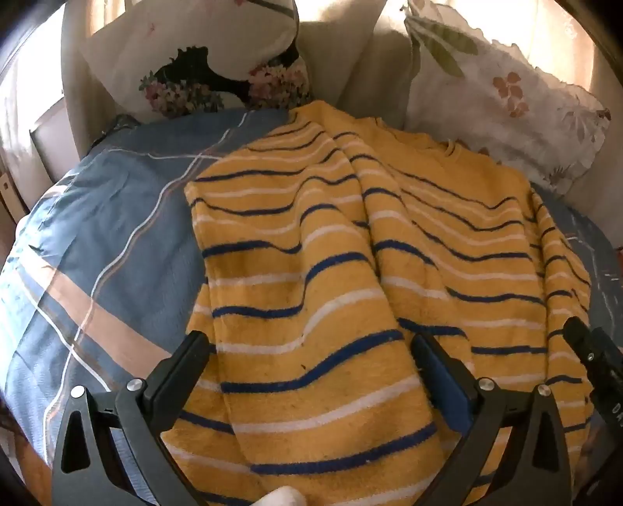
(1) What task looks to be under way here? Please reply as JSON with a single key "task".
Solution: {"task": "handling or folding a garment laid on a bed"}
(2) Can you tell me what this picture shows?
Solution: A yellow garment with navy and white stripes lies rumpled on blue bedding in front of floral pillows, with dark gripper jaws reaching in from the bottom.
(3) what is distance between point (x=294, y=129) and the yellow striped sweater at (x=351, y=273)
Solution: The distance is about 20.9 cm.
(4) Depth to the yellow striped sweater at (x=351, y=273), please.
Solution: The camera is 10.1 cm from the yellow striped sweater at (x=351, y=273).
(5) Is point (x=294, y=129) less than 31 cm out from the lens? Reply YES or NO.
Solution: YES
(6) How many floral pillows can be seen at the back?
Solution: There are two floral pillows at the back.
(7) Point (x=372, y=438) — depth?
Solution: Estimated at 6.4 cm.
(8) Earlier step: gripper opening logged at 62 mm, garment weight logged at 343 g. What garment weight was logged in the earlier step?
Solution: 343 g
